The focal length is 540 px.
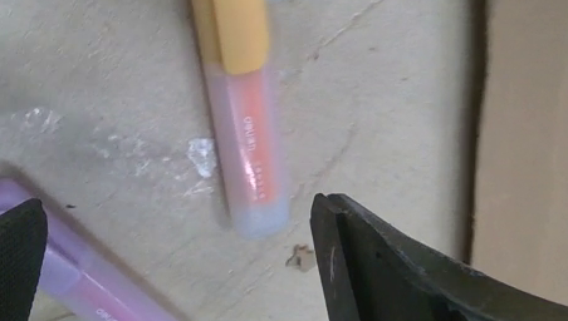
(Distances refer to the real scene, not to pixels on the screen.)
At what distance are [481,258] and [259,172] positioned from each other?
0.154 metres

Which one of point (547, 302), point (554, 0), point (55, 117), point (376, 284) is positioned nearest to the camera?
point (547, 302)

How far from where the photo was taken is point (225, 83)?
7.10 inches

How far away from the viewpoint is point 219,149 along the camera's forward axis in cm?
20.0

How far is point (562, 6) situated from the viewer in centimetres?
23.9

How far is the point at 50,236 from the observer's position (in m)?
0.183

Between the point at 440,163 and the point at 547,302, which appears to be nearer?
the point at 547,302

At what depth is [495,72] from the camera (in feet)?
0.794

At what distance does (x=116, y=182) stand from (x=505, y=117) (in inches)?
6.90

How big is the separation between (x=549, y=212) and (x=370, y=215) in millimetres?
210

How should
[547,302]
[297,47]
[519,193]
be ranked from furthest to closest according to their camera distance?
1. [519,193]
2. [297,47]
3. [547,302]

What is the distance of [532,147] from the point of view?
0.898 ft

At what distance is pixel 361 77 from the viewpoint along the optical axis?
0.216 meters

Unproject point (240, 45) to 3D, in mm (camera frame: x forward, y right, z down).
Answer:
(172, -14, -37)

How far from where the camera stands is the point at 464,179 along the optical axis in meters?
0.267

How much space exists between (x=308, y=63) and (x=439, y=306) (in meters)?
0.132

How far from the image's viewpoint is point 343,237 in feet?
0.455

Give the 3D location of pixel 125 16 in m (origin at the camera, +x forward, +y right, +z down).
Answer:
(0.168, -0.052, -0.047)

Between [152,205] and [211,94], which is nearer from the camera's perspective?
[211,94]

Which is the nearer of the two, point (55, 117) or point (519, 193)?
point (55, 117)

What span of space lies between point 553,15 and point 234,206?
15.8 centimetres

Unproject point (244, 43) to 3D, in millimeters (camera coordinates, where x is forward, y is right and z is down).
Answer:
(171, -13, -38)

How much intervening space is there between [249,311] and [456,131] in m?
0.124
